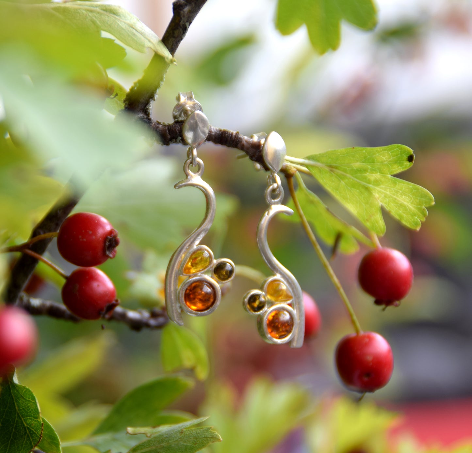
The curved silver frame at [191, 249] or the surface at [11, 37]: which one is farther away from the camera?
the curved silver frame at [191, 249]
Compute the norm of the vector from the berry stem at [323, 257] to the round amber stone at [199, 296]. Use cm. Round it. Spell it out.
three centimetres
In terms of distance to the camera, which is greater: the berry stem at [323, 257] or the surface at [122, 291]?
the surface at [122, 291]
